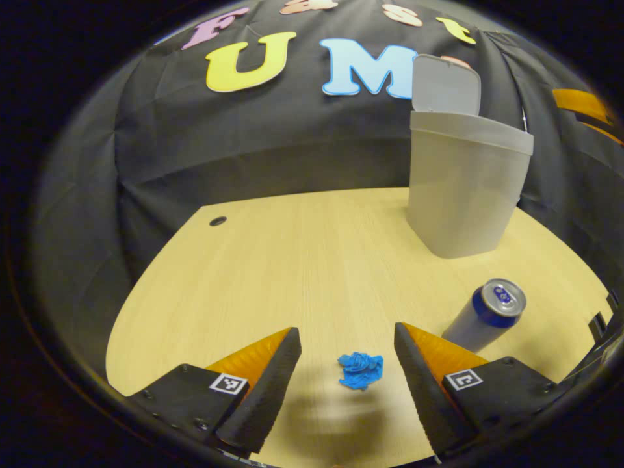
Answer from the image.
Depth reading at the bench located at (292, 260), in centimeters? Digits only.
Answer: 39.3
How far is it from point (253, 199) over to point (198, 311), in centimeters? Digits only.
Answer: 51.4
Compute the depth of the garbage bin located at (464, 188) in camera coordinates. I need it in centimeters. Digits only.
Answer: 26.0
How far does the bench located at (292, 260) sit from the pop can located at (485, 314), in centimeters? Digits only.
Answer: 33.0
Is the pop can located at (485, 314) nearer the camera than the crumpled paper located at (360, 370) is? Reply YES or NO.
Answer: YES
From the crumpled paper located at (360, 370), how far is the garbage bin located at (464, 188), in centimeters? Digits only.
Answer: 33.4
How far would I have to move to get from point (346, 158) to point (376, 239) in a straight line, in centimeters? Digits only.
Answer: 38.7
